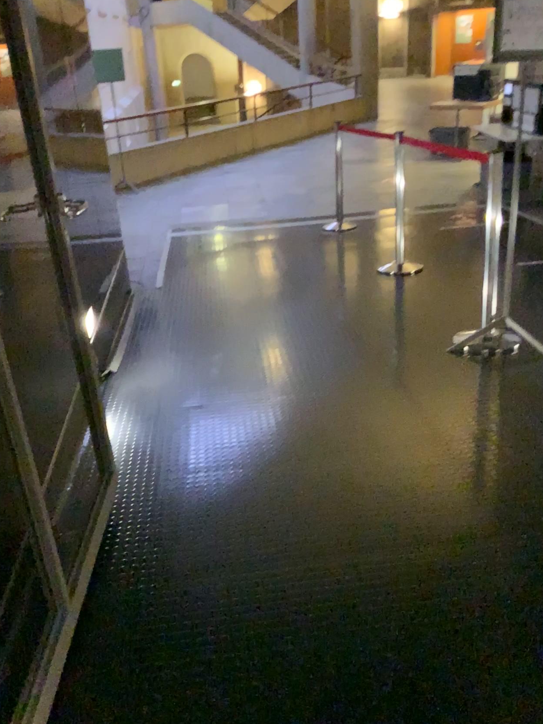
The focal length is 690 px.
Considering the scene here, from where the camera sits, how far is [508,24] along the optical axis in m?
3.04

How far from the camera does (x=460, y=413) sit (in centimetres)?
298

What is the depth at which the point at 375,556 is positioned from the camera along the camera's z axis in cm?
216

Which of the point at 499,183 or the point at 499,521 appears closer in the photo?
the point at 499,521

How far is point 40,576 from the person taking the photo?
1714 mm

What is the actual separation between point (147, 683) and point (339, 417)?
154 cm

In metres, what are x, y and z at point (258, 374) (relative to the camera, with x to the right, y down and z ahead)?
(-0.07, 0.07, 3.51)

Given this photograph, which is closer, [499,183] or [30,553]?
[30,553]

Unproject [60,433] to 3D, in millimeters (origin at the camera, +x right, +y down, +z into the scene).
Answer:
(-604, 204, 1965)

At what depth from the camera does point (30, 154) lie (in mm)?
1961

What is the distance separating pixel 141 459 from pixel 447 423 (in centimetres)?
128

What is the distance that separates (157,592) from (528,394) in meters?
1.89

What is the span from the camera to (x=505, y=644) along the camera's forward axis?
1795mm

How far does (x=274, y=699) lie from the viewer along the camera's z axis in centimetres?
168

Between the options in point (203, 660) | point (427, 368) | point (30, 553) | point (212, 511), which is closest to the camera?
point (30, 553)

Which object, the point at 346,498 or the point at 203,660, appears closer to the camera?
the point at 203,660

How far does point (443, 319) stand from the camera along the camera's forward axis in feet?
13.1

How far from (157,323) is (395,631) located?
279 centimetres

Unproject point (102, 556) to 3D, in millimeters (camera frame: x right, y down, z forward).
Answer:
(-551, 636, 2245)

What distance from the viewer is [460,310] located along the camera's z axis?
408 centimetres

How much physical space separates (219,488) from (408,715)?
3.77ft

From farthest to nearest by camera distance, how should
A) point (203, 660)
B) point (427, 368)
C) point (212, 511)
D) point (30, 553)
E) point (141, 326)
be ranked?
point (141, 326), point (427, 368), point (212, 511), point (203, 660), point (30, 553)

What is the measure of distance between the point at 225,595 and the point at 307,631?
28 cm
